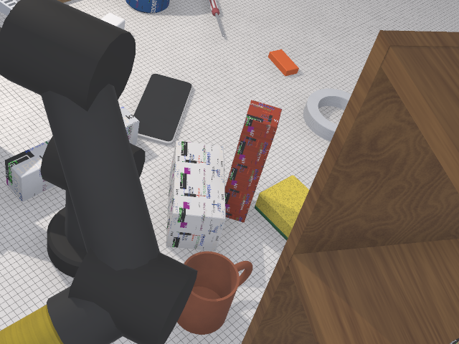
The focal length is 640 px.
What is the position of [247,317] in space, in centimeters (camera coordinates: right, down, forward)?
(2.2, 18.6, 81.6)

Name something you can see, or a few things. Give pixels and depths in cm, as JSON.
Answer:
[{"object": "block", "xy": [283, 62], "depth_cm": 118.0}, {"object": "mug", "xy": [211, 286], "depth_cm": 82.3}]

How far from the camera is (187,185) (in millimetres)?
850

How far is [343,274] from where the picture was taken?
1.891 ft

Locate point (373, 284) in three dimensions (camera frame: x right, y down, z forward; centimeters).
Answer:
(12.9, 10.2, 57.5)

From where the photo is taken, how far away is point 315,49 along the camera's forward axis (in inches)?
49.45

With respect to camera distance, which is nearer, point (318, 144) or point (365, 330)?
point (365, 330)

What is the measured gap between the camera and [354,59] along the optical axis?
1258 millimetres

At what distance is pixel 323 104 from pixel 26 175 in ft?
1.772

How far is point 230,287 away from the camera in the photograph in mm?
788

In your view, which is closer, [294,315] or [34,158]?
[294,315]

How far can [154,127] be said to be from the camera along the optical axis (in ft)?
3.299

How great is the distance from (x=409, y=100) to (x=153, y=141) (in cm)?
63.9

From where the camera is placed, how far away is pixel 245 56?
1.194 m

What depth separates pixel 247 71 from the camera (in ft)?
3.819

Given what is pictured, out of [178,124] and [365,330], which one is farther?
[178,124]

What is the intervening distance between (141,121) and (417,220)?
1.765 ft

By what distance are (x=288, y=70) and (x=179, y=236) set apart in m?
0.454
